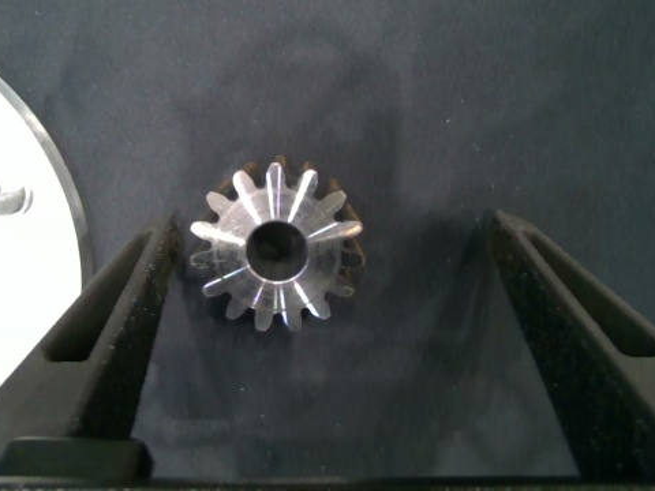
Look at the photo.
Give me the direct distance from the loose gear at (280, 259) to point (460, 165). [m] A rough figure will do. 0.06 m
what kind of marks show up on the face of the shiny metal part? it has bright streaks of reflected light radiating out from the middle.
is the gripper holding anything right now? no, the gripper's fingers are apart and not holding anything.
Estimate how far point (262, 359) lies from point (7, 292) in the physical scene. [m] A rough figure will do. 0.08 m
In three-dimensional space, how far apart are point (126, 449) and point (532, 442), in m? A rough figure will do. 0.14 m
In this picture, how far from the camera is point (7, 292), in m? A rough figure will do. 0.12 m
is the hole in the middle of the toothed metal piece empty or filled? empty, looks open
